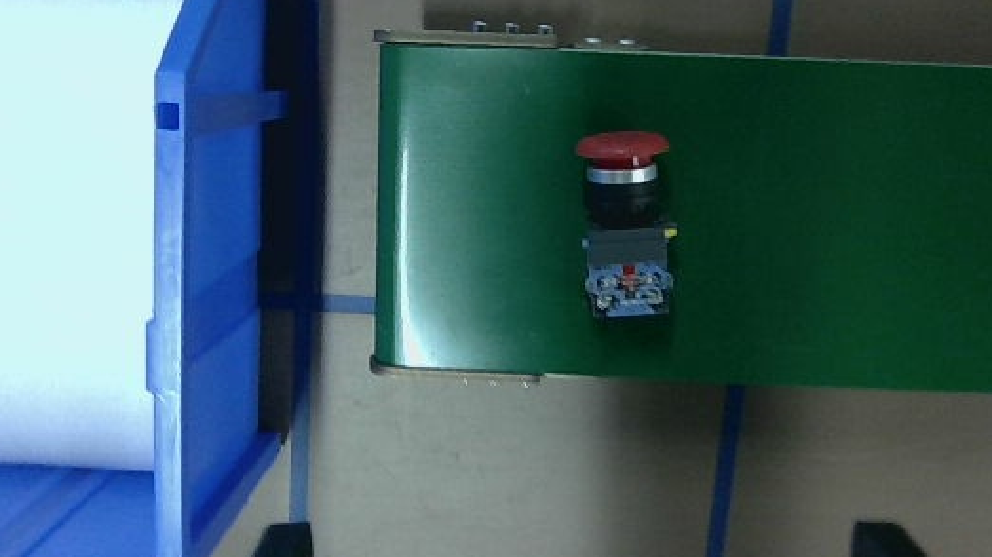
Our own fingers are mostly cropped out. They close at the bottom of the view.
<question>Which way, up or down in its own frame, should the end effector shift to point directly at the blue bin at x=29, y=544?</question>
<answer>down</answer>
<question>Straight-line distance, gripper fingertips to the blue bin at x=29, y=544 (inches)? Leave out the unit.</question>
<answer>13.8</answer>
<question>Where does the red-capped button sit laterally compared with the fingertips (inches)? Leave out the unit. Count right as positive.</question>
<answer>1.0</answer>
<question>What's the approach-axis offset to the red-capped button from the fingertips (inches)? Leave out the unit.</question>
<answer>9.3</answer>
